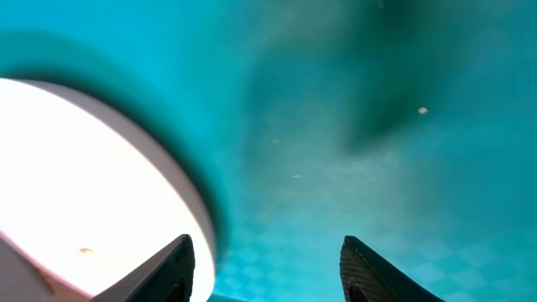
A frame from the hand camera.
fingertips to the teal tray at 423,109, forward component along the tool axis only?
Approximately 0.9 inches

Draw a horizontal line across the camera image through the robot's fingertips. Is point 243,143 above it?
Yes

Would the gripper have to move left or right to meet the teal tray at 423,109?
Right

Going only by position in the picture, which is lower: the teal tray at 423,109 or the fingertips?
The fingertips

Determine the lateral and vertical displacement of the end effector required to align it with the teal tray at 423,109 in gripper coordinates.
Right 2.2 inches, up 1.7 inches

